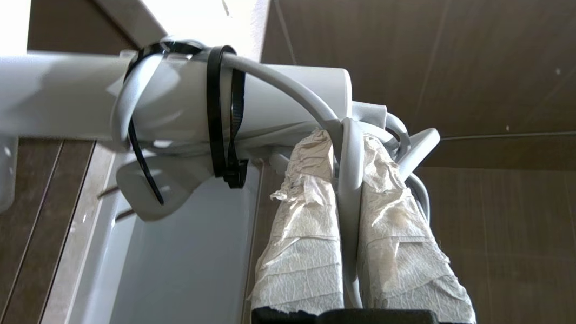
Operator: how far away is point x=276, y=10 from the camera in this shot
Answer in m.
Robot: 0.637 m
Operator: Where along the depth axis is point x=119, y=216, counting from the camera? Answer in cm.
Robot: 59.4 cm
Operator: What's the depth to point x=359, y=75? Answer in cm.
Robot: 77.8 cm
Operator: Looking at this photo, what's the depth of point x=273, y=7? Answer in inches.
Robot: 24.8 in
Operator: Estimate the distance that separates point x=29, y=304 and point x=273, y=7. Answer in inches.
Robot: 23.6 in
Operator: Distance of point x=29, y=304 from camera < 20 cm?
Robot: No
